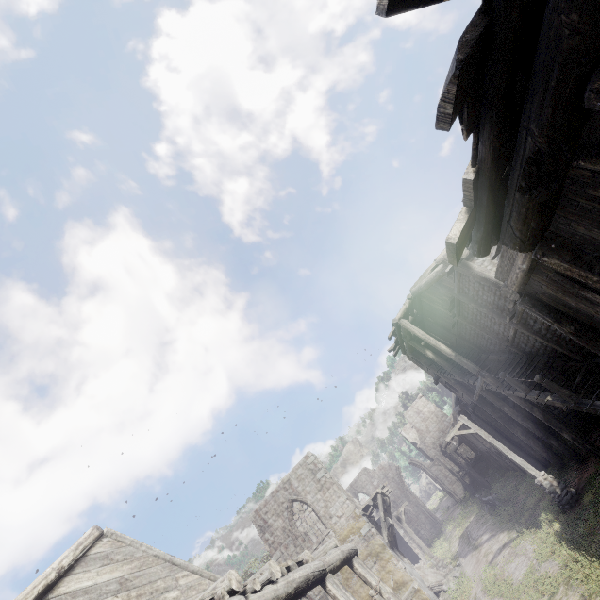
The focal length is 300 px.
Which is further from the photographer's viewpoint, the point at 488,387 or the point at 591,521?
the point at 488,387

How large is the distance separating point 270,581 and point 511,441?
2106cm

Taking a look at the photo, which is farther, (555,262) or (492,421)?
(492,421)

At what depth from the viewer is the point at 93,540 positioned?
7.83 m

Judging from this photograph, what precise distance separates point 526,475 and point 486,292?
1633 cm

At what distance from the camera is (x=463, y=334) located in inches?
730

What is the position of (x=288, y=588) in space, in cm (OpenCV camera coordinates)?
(-29, 710, 742)

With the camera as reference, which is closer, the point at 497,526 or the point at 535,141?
the point at 535,141

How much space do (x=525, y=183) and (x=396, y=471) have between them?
4549 centimetres

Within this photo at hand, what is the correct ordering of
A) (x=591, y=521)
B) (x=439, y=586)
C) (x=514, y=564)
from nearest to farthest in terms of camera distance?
(x=591, y=521)
(x=514, y=564)
(x=439, y=586)

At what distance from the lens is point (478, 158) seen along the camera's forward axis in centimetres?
358

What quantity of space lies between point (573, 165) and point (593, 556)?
10.0 metres

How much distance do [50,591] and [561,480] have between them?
66.0 ft

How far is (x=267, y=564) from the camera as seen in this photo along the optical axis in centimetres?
778

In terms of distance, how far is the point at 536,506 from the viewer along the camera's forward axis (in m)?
15.8

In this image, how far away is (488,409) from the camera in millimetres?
18390

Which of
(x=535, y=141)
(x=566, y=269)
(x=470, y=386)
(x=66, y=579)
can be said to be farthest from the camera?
(x=470, y=386)

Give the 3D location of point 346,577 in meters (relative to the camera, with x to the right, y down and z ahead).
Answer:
(2.78, 16.50, 17.88)

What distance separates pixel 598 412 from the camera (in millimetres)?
10054

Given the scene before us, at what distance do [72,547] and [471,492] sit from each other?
38284 mm

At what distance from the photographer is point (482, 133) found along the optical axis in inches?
130

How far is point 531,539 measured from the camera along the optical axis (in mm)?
13055

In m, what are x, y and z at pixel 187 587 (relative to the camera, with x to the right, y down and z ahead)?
(-3.15, 8.04, 8.45)
